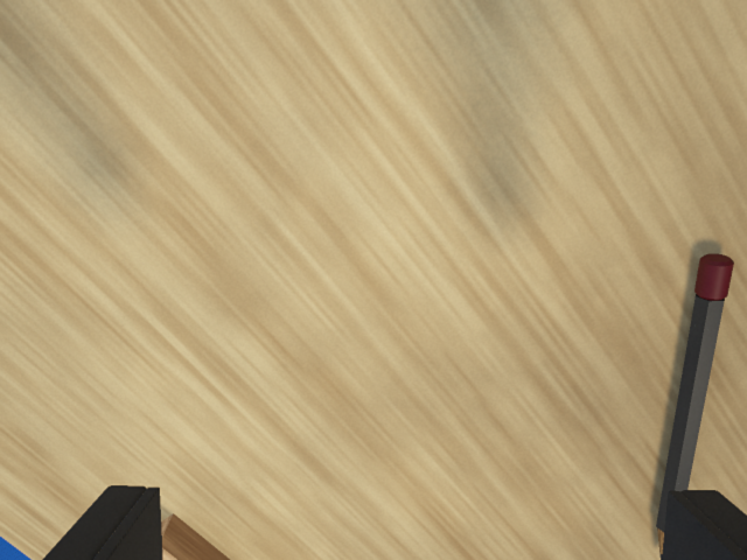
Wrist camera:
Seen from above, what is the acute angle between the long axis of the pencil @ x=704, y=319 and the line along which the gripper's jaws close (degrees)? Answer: Around 85°
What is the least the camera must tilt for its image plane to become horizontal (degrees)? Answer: Around 23°
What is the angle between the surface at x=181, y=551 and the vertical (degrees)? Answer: Around 0°
